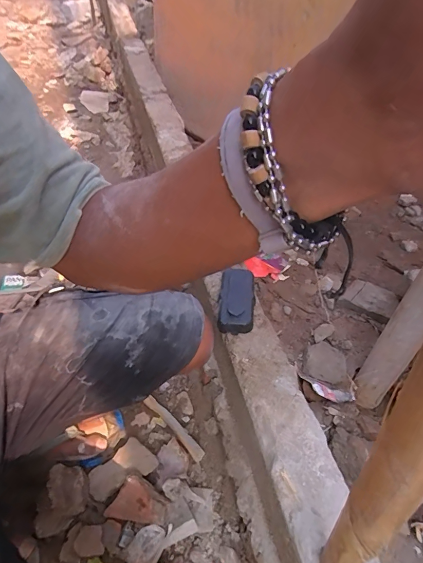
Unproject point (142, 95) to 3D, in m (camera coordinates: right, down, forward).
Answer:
(-0.176, -0.481, 0.991)

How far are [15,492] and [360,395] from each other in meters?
0.627

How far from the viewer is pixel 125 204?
0.741 feet

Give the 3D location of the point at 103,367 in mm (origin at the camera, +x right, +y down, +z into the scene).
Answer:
(-129, 106, 442)

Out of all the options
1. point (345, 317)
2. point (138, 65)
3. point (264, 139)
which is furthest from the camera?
point (138, 65)

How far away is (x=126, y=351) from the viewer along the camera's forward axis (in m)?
0.441

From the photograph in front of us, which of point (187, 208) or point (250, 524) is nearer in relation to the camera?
point (187, 208)

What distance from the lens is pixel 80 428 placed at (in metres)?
0.685

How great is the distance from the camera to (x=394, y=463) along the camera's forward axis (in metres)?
0.162

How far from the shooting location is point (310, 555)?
1.099ft

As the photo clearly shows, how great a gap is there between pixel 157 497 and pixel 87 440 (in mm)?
169

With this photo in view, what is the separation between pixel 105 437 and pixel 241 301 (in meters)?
0.409

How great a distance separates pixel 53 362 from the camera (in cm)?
44.5

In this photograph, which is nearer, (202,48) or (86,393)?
(86,393)

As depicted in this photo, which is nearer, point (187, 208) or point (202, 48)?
point (187, 208)

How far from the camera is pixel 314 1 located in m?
0.683

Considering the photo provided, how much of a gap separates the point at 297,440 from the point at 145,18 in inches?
67.05

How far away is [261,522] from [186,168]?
0.508 meters

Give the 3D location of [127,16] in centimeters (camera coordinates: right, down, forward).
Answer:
(-30.4, -96.8, 141.7)

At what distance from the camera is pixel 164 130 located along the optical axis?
86.4cm

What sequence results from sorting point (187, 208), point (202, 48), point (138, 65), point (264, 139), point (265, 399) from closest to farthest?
point (264, 139) < point (187, 208) < point (265, 399) < point (202, 48) < point (138, 65)

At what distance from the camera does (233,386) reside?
2.003ft
